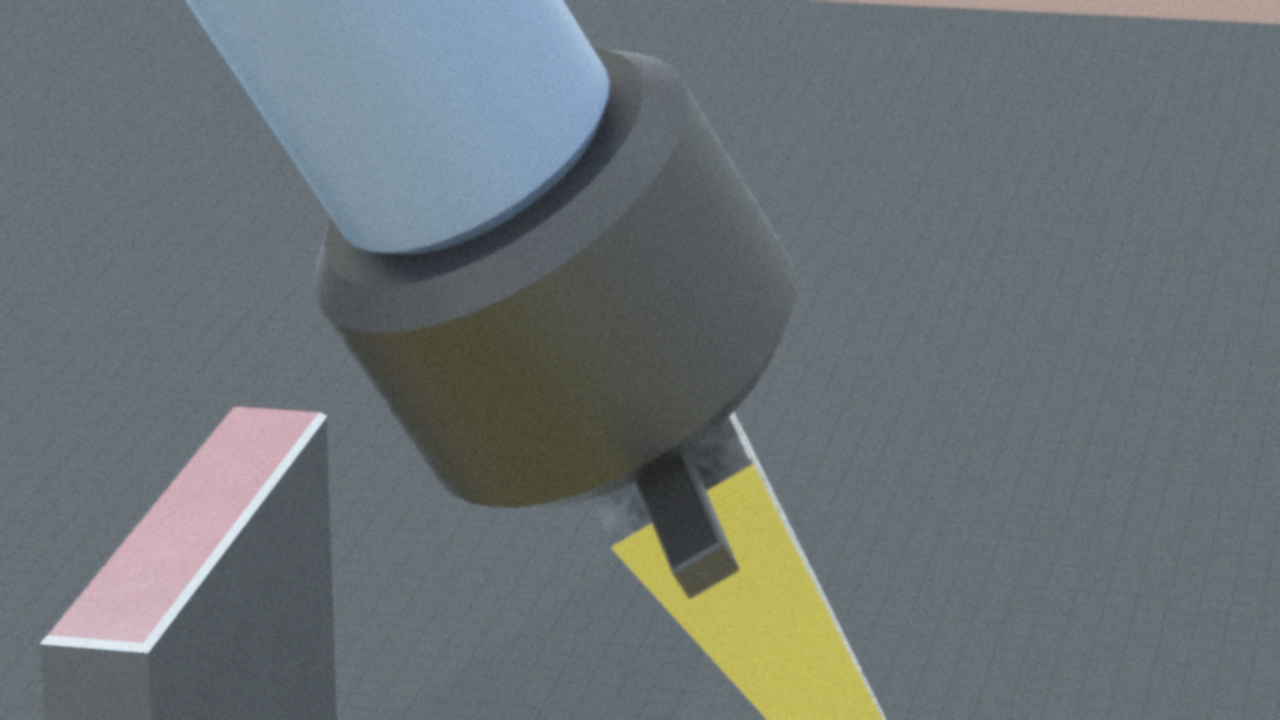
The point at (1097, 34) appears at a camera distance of 5.0 metres.
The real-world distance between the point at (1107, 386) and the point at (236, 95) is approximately 1.3 metres.
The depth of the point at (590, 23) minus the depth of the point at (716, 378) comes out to 4.5 metres.
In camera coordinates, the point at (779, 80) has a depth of 4.9 metres.
